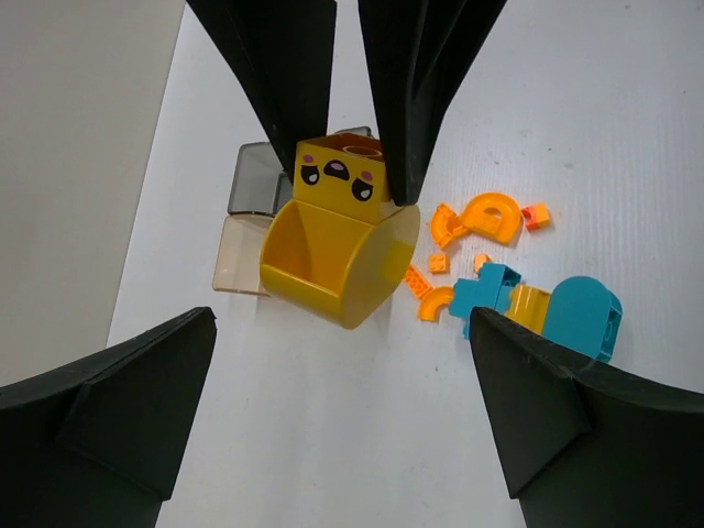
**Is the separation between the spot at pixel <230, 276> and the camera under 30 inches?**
yes

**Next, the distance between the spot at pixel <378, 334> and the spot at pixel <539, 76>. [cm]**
Roughly 28.1 centimeters in a straight line.

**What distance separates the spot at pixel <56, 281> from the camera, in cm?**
54.0 centimeters or so.

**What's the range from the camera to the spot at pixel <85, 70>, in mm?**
Estimated at 564 millimeters.

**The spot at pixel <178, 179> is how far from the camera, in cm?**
It's about 60.7 centimeters away.

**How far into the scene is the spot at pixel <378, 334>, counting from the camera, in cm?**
Its depth is about 41.0 centimeters.

